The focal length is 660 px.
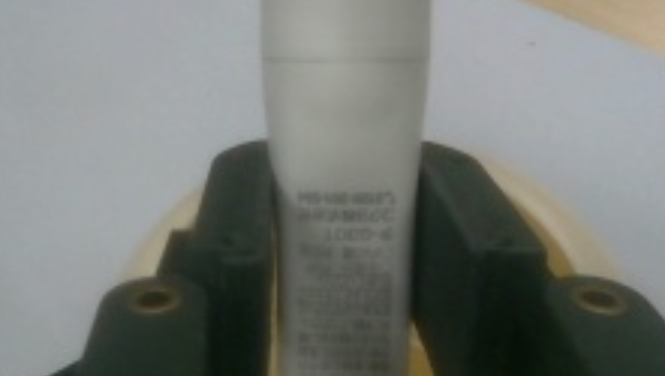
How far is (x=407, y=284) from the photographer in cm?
8.6

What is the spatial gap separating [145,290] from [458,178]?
0.043 m

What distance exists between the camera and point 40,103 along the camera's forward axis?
300mm

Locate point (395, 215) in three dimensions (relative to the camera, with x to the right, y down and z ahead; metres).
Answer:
(0.008, 0.003, 0.082)

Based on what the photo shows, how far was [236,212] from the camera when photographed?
8.0cm

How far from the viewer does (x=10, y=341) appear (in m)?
0.225

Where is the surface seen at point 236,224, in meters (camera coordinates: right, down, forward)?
(-0.012, 0.004, 0.078)

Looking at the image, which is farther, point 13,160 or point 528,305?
point 13,160

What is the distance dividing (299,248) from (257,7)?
0.911 ft

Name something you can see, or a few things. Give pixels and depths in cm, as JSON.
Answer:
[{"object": "tube", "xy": [347, 197], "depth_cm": 7.9}]

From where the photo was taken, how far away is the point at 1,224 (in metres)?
0.257

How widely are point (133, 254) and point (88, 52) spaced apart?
0.433 ft

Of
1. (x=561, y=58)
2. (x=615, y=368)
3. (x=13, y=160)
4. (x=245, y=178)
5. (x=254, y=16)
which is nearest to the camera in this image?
(x=615, y=368)

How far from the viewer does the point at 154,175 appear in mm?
270

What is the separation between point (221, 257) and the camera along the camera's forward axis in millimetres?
72

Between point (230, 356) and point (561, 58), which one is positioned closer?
point (230, 356)

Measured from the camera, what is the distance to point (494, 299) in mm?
74

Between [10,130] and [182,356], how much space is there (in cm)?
26.8
